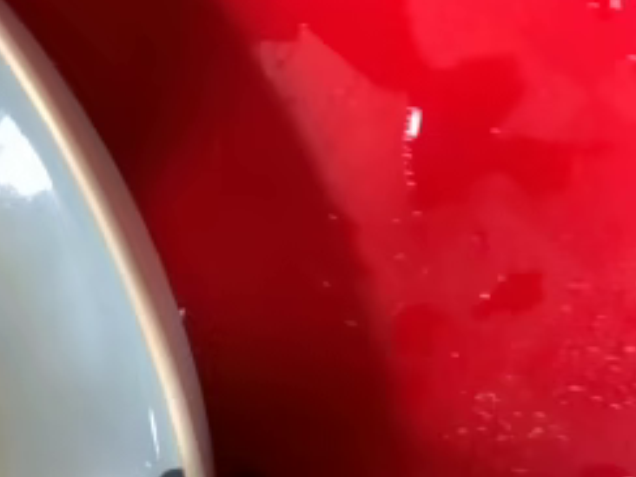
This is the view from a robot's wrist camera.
Query: Does the surface at [217, 95] sit beyond the 7 inches mark from the camera? (yes/no)
Result: No.
Query: If I drew a straight line from the surface at [629, 314] to the surface at [366, 105], how long would it be?
Result: 1.2 inches.
Query: Camera distance of the surface at [366, 105]?
Result: 3.3 inches.
